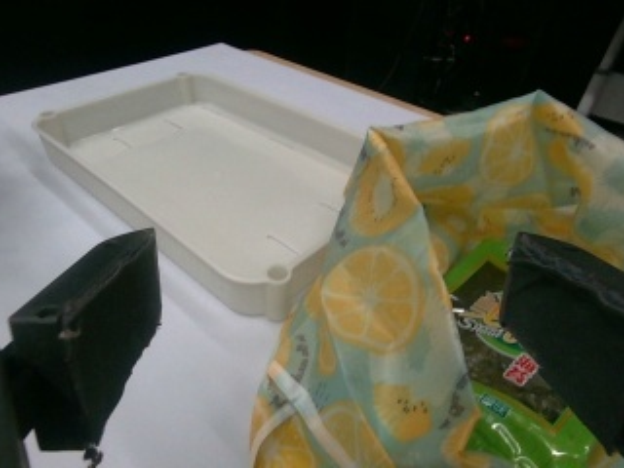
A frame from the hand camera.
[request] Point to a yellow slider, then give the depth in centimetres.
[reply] Not in this picture.
